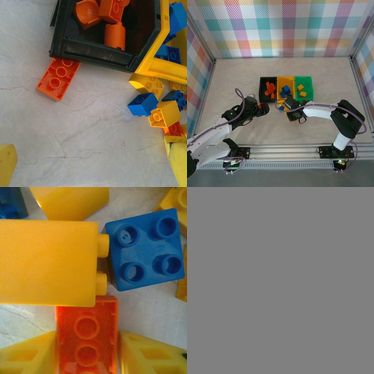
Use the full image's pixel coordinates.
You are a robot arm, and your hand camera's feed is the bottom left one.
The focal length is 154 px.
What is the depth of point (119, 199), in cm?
8.3
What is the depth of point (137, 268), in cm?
6.8
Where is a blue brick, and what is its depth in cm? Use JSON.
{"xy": [143, 249], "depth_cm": 6.6}
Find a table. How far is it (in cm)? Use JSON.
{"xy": [13, 320], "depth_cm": 9.3}
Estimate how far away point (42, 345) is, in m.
0.07
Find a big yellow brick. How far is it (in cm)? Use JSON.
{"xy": [45, 263], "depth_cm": 5.7}
